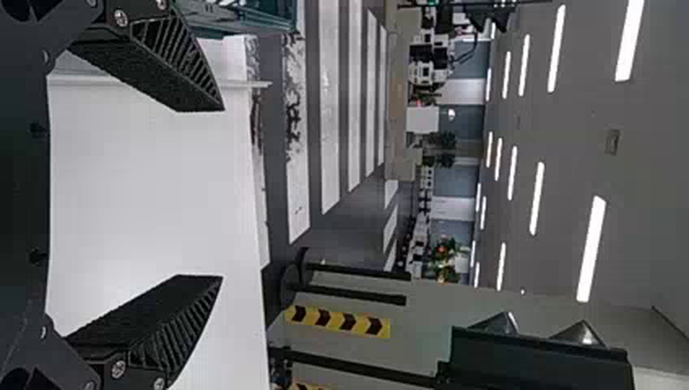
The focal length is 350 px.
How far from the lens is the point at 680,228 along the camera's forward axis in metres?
2.428

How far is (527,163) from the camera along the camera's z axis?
6.804 meters

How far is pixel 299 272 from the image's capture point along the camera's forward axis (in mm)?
2865

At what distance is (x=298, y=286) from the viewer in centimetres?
258.2

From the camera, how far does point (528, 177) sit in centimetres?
663.3

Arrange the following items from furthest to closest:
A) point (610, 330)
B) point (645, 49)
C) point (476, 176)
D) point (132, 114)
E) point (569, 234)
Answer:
point (476, 176)
point (569, 234)
point (645, 49)
point (610, 330)
point (132, 114)

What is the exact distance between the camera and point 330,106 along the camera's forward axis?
3.363 meters

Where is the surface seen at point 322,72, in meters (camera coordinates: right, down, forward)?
(-0.195, -1.070, 3.105)

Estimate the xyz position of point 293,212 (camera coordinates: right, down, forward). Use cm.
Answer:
(-39.1, 14.2, 268.6)

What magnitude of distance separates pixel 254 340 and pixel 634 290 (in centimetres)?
344.8

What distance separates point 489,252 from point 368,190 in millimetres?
6562

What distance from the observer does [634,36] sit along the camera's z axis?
10.403 feet

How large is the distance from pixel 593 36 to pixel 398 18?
9.939ft

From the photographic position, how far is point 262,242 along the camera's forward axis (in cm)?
224.5

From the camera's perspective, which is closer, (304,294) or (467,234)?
(304,294)

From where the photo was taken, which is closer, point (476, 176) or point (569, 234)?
point (569, 234)

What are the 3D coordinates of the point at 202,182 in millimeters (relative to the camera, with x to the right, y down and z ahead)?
(-203, -15, 501)

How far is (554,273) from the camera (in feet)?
15.710

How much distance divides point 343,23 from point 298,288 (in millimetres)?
2666

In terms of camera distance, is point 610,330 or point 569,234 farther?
point 569,234

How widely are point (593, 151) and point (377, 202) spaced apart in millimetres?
3231

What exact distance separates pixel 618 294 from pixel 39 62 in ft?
13.344

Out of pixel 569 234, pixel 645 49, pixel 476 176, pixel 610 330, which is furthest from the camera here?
pixel 476 176
